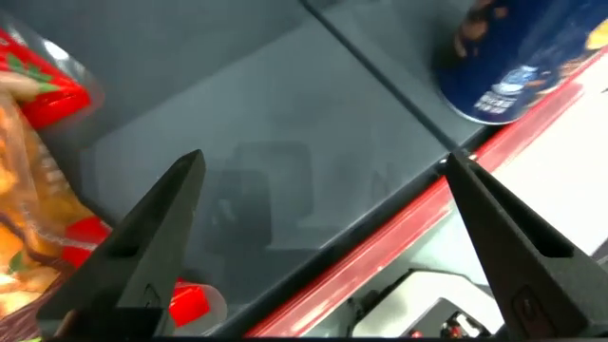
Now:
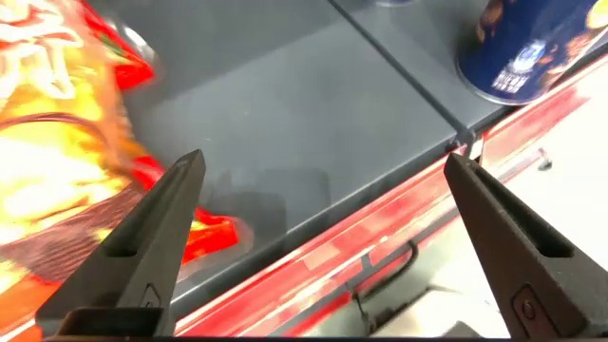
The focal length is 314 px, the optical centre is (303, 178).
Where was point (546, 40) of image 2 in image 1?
[538, 62]
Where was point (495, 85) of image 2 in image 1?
[478, 105]
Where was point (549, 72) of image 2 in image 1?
[538, 93]
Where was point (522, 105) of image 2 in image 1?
[507, 124]
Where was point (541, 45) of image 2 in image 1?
[532, 67]
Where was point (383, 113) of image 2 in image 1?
[358, 139]
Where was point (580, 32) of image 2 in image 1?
[578, 55]
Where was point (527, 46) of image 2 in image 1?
[517, 67]
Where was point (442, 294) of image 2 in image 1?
[426, 274]
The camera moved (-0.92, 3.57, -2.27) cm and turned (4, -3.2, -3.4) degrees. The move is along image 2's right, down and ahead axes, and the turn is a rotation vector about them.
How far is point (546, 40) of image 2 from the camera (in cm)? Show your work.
In image 1: (538, 62)
Lens distortion: small
Without the rotation = (538, 62) rotated by (-4, 3.2, 3.4) degrees = (567, 97)
Parallax in y = 97 − 40 = 57 px
Pixels from centre = 97 − 178 = -81 px
Depth = (focal length × move down − pixels from centre × move ahead) / parallax = (314 × 3.57 − (-81) × (-2.27)) / 57 = (1120.98 − 183.87) / 57 = 937.11 / 57 = 16.4 cm
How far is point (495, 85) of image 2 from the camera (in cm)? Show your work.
In image 1: (478, 105)
Lens distortion: small
Without the rotation = (478, 105) rotated by (-4, 3.2, 3.4) degrees = (503, 137)
Parallax in y = 137 − 85 = 52 px
Pixels from centre = 137 − 178 = -41 px
Depth = (focal length × move down − pixels from centre × move ahead) / parallax = (314 × 3.57 − (-41) × (-2.27)) / 52 = (1120.98 − 93.07) / 52 = 1027.91 / 52 = 19.8 cm
